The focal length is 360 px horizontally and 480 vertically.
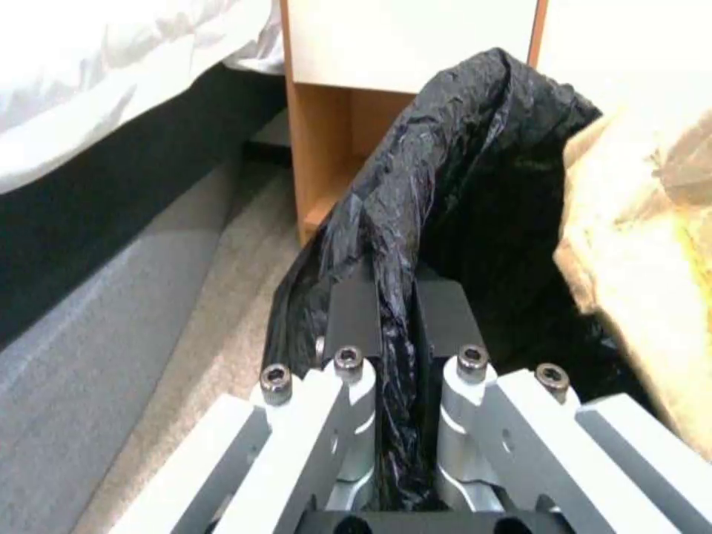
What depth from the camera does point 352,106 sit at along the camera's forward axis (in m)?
0.92

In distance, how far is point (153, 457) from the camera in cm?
48.0

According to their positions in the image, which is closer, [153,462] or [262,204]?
[153,462]

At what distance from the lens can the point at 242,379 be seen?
56.5cm

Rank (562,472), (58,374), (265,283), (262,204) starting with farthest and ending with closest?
(262,204), (265,283), (58,374), (562,472)

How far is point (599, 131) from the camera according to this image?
0.448 feet

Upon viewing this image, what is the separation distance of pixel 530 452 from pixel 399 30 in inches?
21.60

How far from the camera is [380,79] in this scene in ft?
1.89

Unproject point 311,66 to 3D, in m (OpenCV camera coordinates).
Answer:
(-0.078, -0.253, 0.603)

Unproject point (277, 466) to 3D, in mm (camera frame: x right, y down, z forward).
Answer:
(-15, 27, 67)

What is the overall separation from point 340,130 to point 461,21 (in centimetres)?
40.8

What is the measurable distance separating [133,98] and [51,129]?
0.09 meters

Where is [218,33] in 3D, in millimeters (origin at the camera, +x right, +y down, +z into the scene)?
(-174, -221, 450)

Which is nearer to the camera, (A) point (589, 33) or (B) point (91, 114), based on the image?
(B) point (91, 114)

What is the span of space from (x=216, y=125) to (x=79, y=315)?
29.7cm

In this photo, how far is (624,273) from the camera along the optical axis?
11.8 cm

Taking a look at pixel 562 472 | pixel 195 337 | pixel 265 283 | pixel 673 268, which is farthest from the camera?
pixel 265 283

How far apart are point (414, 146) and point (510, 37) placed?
1.480ft

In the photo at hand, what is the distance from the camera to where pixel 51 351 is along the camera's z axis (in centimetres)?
37.9

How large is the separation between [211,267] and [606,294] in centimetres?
74.3

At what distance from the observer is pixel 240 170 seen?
41.05 inches

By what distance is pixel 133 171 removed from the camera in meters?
0.45

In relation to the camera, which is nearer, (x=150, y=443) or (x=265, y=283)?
(x=150, y=443)
